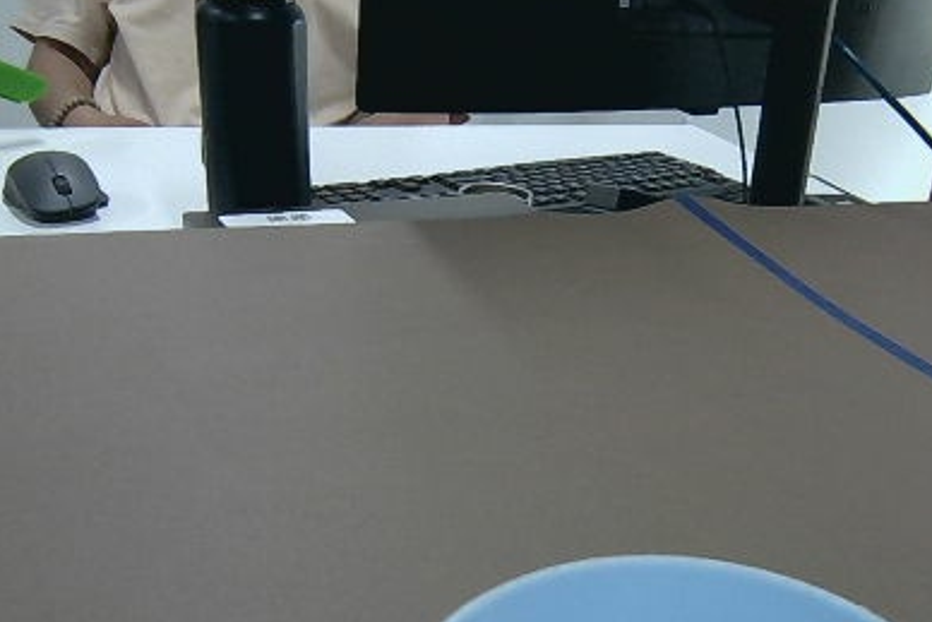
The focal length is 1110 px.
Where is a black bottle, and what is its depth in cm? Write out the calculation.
Pixel: (251, 27)
Endpoints: (200, 70), (306, 67)
Span in pixels = √((306 − 200)² + (70 − 67)²) = 106 px
Real span ≈ 6.6 cm
Distance = focal length × real span / span in pixels = 1110 × 6.6 / 106 = 69.1 cm
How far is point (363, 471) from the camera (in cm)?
35.9
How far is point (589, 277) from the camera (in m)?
0.547
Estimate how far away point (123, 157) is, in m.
1.054
